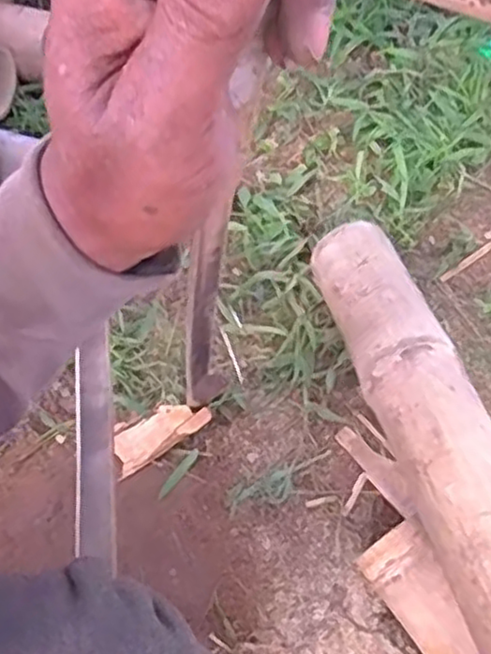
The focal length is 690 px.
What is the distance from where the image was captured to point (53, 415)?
27.61 inches

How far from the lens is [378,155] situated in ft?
2.736

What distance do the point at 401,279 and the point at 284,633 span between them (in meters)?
0.331

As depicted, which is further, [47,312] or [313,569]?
[313,569]

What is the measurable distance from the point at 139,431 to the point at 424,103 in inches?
20.39

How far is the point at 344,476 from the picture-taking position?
653 millimetres

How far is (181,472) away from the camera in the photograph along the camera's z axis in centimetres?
66.6

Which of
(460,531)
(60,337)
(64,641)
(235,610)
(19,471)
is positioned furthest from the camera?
(19,471)

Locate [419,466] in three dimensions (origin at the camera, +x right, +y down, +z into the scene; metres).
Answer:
(0.131, 0.105, 0.508)

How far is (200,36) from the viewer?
0.165 metres

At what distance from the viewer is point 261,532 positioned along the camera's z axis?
0.638 metres

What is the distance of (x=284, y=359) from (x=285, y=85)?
39.3cm

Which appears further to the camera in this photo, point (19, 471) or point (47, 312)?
point (19, 471)

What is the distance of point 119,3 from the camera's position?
6.90 inches

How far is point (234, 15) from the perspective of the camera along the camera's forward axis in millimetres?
162

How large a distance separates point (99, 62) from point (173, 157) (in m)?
0.029

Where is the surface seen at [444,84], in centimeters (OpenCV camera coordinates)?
(24.6, -29.8, 85.6)

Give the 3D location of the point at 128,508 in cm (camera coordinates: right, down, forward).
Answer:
(-11.1, 17.3, 65.5)

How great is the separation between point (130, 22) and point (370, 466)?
540mm

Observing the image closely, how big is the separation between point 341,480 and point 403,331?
0.168 meters

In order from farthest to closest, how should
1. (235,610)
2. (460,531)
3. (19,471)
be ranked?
(19,471) → (235,610) → (460,531)

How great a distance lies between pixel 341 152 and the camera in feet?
2.786

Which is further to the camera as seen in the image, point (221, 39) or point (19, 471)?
point (19, 471)
